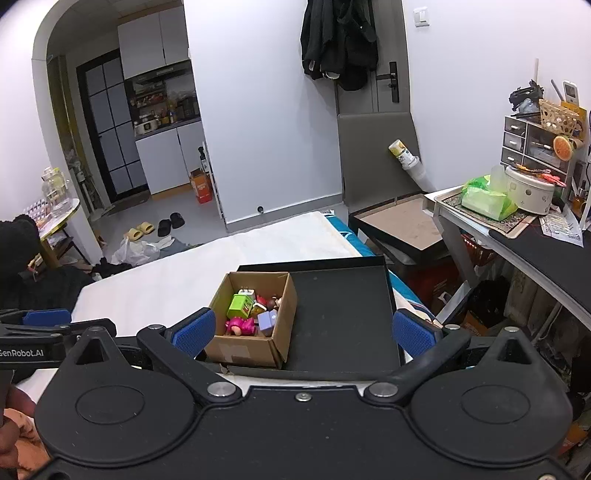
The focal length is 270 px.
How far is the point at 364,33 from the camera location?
1000 mm

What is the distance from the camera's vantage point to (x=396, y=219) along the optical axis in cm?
93.8

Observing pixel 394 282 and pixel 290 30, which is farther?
pixel 290 30

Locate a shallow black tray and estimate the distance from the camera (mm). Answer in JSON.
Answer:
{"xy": [344, 317], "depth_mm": 580}

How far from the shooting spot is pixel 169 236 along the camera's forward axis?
1893 mm

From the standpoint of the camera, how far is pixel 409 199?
42.04 inches

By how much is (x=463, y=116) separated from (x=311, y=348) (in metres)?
0.917

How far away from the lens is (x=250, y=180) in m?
1.779

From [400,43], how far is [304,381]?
1299mm

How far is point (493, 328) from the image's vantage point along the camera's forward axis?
2.352ft

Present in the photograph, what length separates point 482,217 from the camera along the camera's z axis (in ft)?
1.442

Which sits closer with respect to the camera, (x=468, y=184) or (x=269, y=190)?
(x=468, y=184)

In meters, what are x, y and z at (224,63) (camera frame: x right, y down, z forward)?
(-0.472, -1.074, 1.329)

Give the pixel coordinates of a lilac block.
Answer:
(267, 320)

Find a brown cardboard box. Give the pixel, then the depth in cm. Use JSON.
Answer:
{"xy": [284, 313], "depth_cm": 51.9}

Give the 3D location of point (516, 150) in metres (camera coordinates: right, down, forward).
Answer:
(0.547, -0.243, 0.524)

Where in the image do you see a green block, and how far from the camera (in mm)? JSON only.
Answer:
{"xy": [240, 306], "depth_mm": 567}

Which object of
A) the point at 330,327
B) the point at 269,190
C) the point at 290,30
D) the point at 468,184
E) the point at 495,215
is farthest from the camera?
the point at 269,190

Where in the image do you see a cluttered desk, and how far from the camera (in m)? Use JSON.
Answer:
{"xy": [516, 222], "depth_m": 0.406}

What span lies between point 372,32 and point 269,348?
1374 millimetres

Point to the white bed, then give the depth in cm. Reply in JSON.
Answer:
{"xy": [207, 269], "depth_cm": 79.7}

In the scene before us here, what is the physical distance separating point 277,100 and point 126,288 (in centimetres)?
138.4

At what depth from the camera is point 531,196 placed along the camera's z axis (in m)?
0.400
